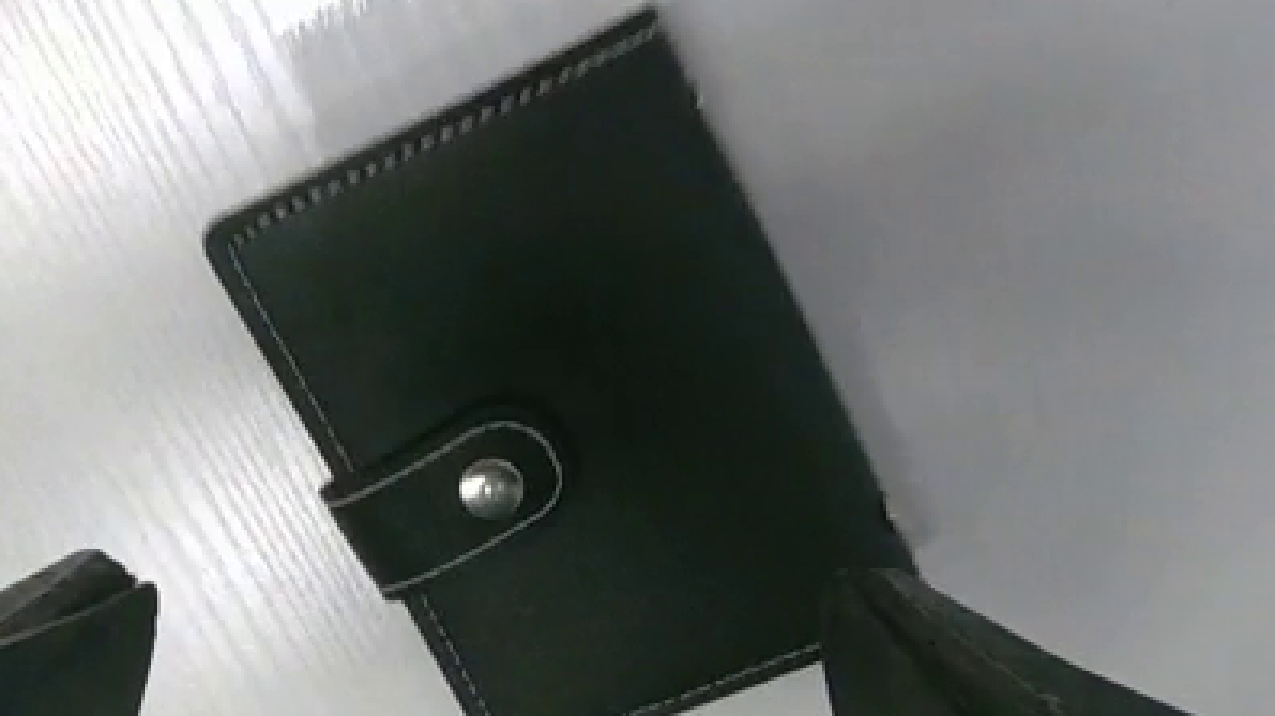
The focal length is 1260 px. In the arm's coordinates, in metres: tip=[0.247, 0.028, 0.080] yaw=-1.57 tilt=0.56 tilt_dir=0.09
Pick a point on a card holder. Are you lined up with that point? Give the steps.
Card holder: pixel (521, 313)
Going straight down, the gripper lands at: (527, 431)
Offset right in the picture ≈ -0.001 m
Offset up in the picture ≈ 0.019 m
Picture right, in the arm's axes = (cos(yaw), sin(yaw)) = (cos(-1.57), sin(-1.57)) = (0.001, -1.000)
Picture up, in the arm's axes = (-sin(yaw), cos(yaw)) = (1.000, 0.001)
Move = offset right × picture right + offset up × picture up = -0.001 × (0.001, -1.000) + 0.019 × (1.000, 0.001) = (0.019, 0.001) m
Target = tip + move = (0.247, 0.028) + (0.019, 0.001) = (0.266, 0.029) m
Distance to move = √(0.019² + 0.001²) = 0.019 m
Lined up (within 0.02 m)? 0.019 < 0.02, so yes
